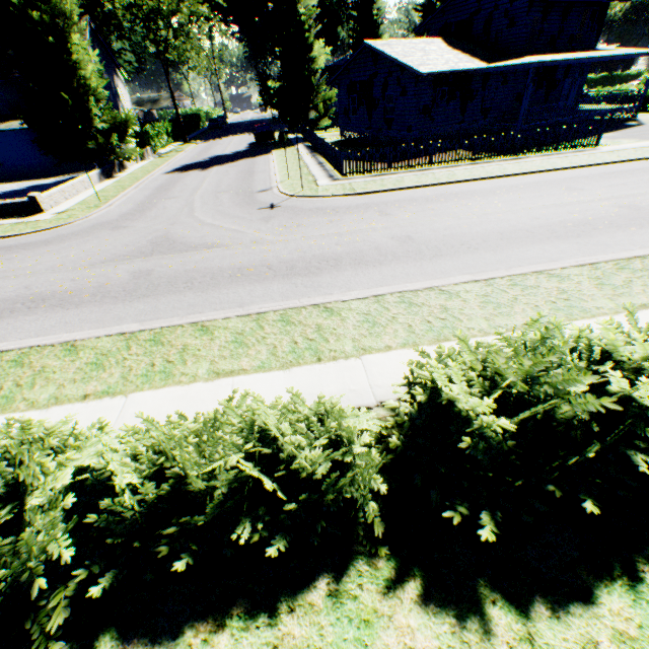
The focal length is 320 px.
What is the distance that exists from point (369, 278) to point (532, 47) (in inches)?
1197

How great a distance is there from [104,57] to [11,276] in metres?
36.5

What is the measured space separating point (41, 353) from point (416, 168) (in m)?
18.1

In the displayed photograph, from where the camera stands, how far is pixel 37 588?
2.91 meters

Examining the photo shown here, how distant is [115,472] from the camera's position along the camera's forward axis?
3.43m

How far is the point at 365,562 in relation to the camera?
133 inches

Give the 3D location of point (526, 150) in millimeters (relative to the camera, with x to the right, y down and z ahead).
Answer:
(11446, -9839, 18359)

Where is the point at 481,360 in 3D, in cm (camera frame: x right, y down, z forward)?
(191, 44, 395)

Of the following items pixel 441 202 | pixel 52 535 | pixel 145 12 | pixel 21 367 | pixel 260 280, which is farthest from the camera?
pixel 145 12

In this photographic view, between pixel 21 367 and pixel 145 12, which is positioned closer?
pixel 21 367

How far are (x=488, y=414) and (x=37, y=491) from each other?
15.3 ft

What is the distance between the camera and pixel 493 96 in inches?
1006

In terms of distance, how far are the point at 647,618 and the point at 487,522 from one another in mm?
1495

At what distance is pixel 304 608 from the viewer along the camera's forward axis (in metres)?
3.10

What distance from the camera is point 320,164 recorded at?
21.2 meters

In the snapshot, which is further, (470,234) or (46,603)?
(470,234)

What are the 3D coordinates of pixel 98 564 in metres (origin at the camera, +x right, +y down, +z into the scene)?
(-2.21, 2.35, 3.17)

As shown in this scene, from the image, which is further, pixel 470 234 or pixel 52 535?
pixel 470 234

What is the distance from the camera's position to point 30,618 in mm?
2996

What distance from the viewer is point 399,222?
1148 centimetres

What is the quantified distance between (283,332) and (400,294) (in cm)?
280

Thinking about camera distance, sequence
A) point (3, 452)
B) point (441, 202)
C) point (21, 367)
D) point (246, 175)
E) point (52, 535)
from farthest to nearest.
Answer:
point (246, 175), point (441, 202), point (21, 367), point (3, 452), point (52, 535)

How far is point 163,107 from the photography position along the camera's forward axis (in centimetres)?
6644
